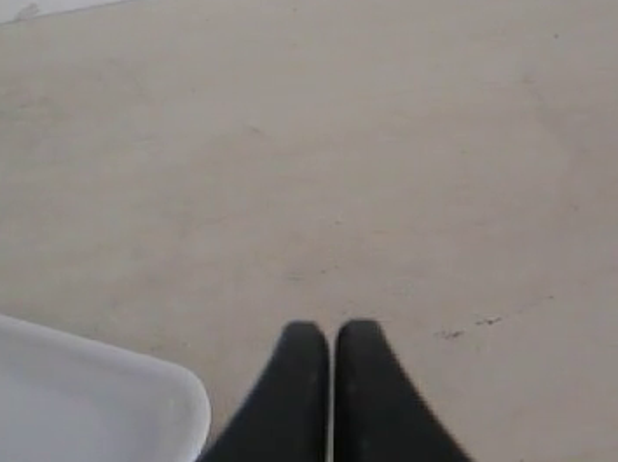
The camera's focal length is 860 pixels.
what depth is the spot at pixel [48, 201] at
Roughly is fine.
Maybe 19in.
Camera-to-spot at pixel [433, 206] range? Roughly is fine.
Maybe 16in.
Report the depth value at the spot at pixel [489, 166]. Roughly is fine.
I'd estimate 17in.
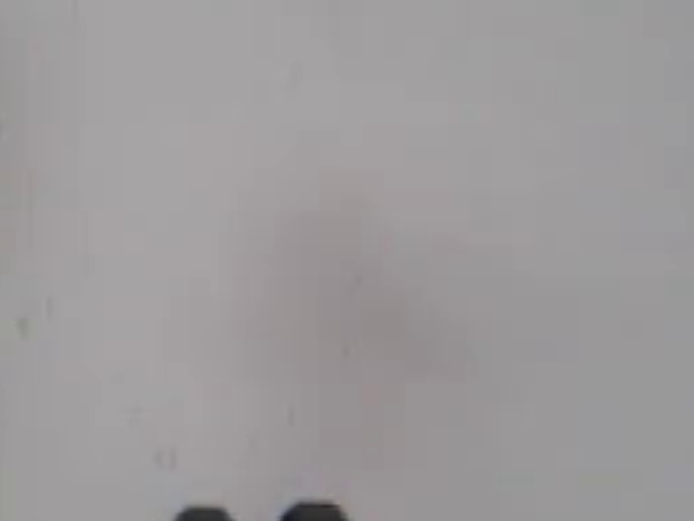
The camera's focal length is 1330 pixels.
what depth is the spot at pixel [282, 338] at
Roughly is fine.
Maybe 32in.
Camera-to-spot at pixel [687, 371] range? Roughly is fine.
Maybe 28in.
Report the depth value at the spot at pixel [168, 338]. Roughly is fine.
I'd estimate 34in.
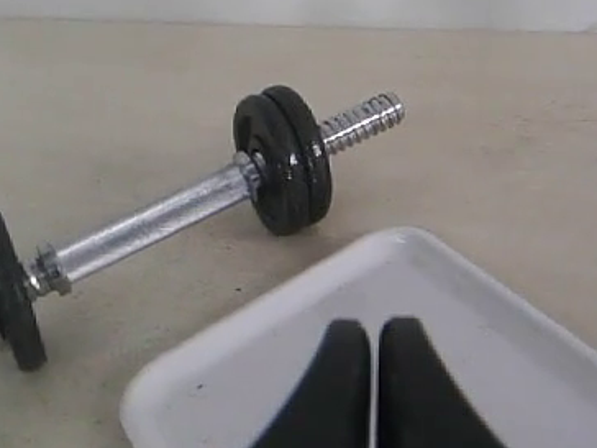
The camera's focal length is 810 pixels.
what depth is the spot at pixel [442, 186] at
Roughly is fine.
Maybe 21in.
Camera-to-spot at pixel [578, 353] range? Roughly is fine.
Maybe 15in.
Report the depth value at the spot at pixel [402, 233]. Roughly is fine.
I'd estimate 19in.
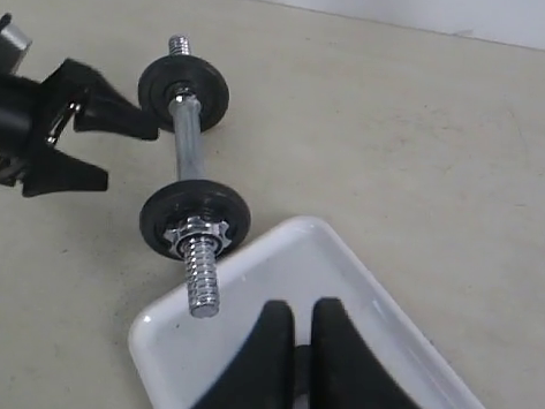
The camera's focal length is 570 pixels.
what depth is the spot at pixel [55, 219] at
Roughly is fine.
Maybe 24in.
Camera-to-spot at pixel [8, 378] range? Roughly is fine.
Maybe 20in.
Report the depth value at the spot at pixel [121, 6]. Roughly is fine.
I'd estimate 33in.
